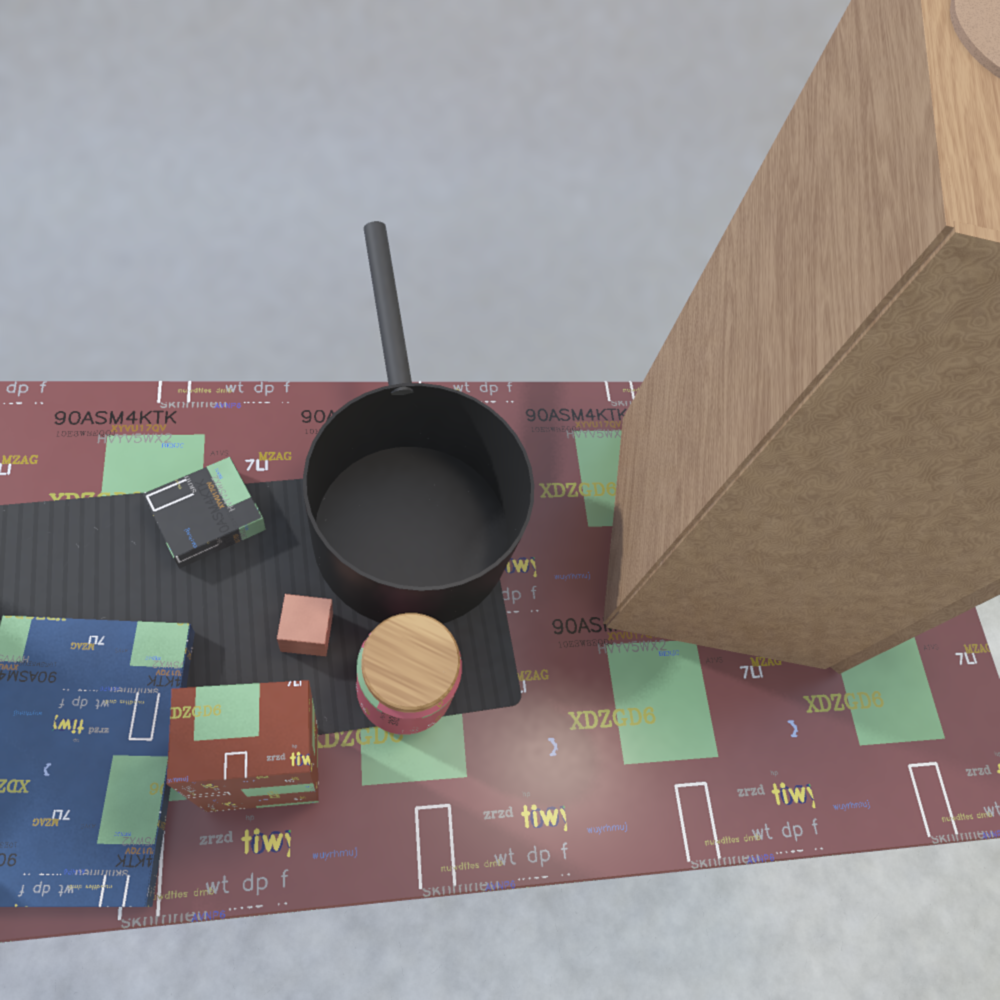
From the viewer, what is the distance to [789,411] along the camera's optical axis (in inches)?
19.36

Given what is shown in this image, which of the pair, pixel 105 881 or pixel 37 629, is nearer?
pixel 105 881

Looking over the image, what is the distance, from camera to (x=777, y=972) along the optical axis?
1.50m

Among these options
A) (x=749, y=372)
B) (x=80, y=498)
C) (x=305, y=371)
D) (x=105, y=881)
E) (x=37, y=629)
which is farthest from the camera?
(x=305, y=371)

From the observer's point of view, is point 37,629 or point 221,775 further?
point 37,629

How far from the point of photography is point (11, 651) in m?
0.73

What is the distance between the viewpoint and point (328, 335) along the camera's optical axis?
1291 millimetres

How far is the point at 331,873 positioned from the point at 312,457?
1.141ft

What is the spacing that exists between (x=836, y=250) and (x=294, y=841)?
23.75 inches

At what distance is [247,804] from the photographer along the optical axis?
0.70 m

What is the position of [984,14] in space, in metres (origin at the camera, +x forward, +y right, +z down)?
(0.421, 0.233, -0.234)

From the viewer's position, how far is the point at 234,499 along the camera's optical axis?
81.5 cm

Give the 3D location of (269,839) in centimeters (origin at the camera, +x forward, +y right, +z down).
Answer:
(72.4, -19.1, 28.1)

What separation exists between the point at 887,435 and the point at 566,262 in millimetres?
768

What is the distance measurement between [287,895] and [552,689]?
284 mm

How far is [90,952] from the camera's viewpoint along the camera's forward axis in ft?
4.46

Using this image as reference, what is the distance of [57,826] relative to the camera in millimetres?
681
